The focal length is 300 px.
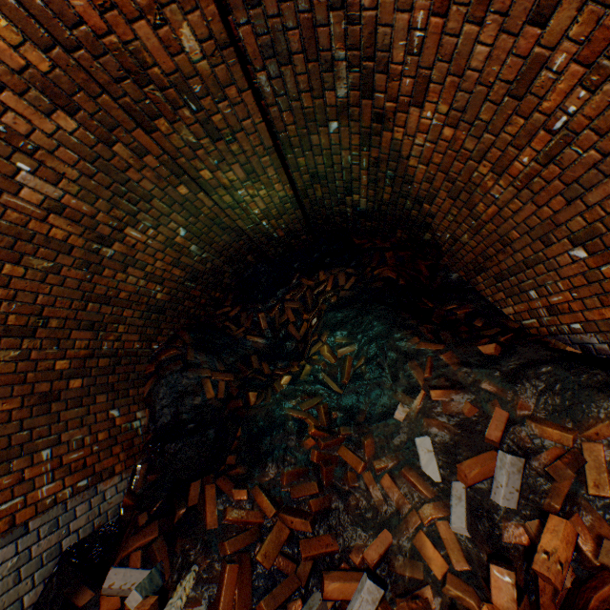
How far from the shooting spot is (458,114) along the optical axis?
83.2 inches

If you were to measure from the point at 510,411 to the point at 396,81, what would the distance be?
8.03 ft

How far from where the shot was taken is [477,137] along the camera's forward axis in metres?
2.19

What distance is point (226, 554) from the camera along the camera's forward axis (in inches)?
81.0

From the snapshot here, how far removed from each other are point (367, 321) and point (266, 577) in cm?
252

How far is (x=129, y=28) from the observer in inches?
62.4

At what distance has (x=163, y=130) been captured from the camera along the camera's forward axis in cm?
222

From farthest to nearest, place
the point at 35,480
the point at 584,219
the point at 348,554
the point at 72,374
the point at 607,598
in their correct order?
the point at 72,374
the point at 35,480
the point at 348,554
the point at 584,219
the point at 607,598

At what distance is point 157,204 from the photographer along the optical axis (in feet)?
9.75

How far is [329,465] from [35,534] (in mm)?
2312

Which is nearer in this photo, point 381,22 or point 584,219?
point 381,22

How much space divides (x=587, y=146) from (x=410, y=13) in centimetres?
122

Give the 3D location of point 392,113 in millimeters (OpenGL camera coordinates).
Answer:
(676, 1482, -2365)

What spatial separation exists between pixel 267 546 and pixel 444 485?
1.31 metres

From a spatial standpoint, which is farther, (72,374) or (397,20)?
(72,374)

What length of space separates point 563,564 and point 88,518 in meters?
3.55

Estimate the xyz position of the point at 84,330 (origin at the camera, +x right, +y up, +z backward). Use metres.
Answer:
(-2.14, -0.25, -2.96)

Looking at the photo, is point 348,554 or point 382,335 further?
point 382,335

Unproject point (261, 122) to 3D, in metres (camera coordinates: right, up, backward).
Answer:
(-0.35, 1.46, -2.43)

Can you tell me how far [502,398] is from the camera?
2.24 metres

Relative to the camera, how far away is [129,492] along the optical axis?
3199 millimetres

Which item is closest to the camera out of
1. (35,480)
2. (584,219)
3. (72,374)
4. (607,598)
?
(607,598)

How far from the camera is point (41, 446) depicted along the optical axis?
2.54 meters
